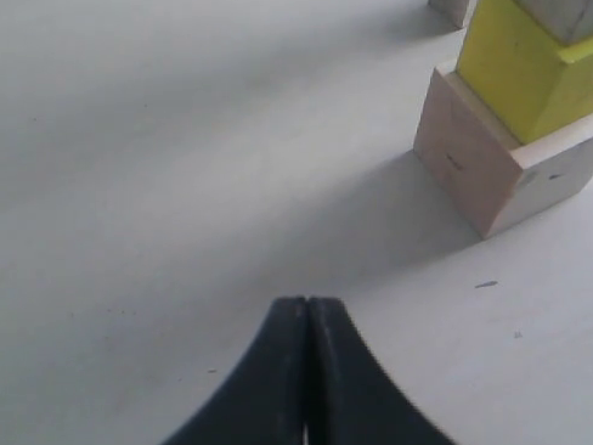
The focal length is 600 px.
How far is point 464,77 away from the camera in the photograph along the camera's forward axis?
323 mm

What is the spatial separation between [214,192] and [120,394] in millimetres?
132

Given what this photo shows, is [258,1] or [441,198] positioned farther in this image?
[258,1]

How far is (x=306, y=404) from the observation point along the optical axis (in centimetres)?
10.4

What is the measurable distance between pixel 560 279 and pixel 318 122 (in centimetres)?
18.4

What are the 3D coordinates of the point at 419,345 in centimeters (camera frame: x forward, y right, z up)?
(33.9, 6.9, -6.9)

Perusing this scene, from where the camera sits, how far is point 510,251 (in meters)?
0.367

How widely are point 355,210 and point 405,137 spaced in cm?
6.9

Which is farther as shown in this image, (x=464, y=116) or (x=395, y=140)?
(x=395, y=140)

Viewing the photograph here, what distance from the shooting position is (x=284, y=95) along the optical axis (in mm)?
427

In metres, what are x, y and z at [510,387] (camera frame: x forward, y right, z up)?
(0.329, 0.115, -0.088)

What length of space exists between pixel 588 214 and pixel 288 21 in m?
0.259

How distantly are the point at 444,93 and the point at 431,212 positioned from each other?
0.081m

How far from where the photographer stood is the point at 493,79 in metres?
0.301

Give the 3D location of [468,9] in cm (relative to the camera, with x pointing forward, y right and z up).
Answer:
(43.4, 12.7, 15.8)

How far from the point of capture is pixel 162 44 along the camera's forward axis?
1.482 feet

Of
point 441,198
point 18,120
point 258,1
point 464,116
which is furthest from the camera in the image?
point 258,1

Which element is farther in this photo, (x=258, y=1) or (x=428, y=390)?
(x=258, y=1)

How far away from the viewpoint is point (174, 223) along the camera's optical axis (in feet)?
1.239

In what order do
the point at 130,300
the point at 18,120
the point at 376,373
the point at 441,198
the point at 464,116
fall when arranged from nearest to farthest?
1. the point at 376,373
2. the point at 464,116
3. the point at 130,300
4. the point at 441,198
5. the point at 18,120

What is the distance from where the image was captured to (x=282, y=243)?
1.215 feet

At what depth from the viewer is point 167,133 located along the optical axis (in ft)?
1.349

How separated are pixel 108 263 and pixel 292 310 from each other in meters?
0.279
